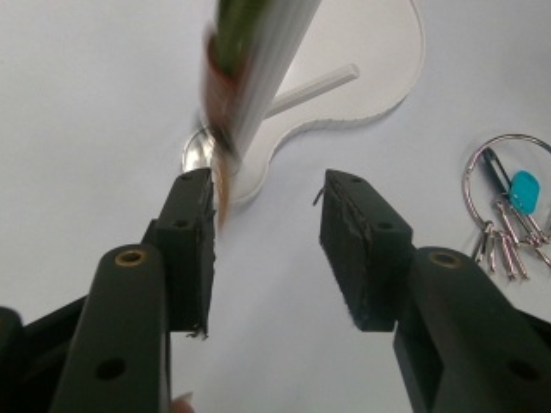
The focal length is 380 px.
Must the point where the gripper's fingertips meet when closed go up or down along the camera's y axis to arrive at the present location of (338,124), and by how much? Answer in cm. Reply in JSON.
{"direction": "up", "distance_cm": 5.6}

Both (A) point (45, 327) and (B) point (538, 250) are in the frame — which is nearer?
(A) point (45, 327)

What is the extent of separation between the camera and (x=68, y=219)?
0.228m

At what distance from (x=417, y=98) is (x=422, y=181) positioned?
70 mm

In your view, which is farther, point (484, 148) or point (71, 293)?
point (484, 148)

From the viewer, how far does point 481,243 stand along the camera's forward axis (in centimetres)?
30.0

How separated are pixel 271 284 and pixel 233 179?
0.075 metres

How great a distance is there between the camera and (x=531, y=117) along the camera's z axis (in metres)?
0.342

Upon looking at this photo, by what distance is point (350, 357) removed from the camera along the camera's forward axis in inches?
10.10

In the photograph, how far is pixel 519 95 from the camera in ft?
1.128

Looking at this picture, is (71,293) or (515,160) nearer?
(71,293)

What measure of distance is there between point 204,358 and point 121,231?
97 mm

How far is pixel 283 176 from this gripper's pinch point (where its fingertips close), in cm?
16.4

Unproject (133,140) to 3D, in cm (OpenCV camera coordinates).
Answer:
(-9.7, -4.5, 24.9)

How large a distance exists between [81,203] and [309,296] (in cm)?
16.3

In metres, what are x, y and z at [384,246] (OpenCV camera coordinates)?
(0.022, 0.008, 0.078)

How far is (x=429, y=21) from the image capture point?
1.100ft

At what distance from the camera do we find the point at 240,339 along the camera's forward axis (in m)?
0.240

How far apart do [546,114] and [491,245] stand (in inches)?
5.54

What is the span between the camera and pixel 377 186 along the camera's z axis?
0.289 m

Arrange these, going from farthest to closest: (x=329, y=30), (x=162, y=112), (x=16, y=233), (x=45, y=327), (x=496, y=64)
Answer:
(x=496, y=64) → (x=329, y=30) → (x=162, y=112) → (x=16, y=233) → (x=45, y=327)

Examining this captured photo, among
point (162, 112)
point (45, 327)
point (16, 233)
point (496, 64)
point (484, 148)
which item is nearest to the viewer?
point (45, 327)

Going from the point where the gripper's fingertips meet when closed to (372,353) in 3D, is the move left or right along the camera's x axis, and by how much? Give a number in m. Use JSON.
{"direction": "right", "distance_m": 0.070}

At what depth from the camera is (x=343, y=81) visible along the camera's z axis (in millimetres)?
284

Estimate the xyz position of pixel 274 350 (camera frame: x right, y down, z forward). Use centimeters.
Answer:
(-0.1, 9.4, 24.4)

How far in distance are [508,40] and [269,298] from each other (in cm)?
32.0

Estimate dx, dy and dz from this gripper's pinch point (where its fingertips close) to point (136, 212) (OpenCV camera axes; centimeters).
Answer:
(-8.7, 0.9, 13.2)
